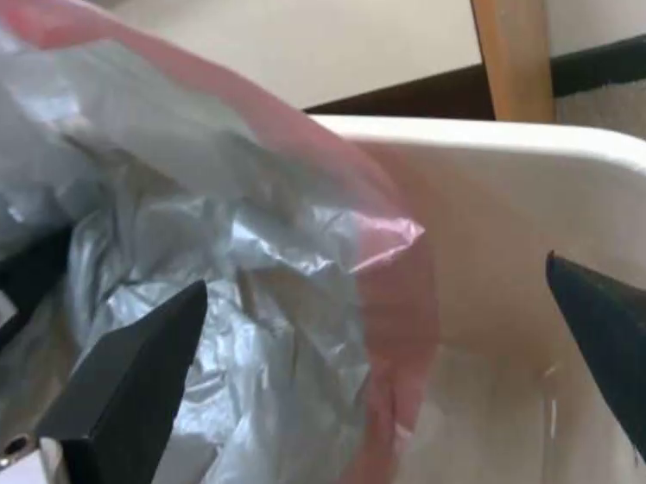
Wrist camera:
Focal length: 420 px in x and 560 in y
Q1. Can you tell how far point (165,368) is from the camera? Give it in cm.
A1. Approximately 10.2 cm.

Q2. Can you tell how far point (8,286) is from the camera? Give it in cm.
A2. Approximately 17.0 cm.

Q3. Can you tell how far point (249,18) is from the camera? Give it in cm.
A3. Approximately 36.5 cm.

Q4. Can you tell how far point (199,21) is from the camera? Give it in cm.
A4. Approximately 38.6 cm.

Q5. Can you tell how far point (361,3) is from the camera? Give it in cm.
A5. Approximately 32.1 cm.

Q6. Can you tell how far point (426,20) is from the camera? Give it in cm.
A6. Approximately 31.2 cm.

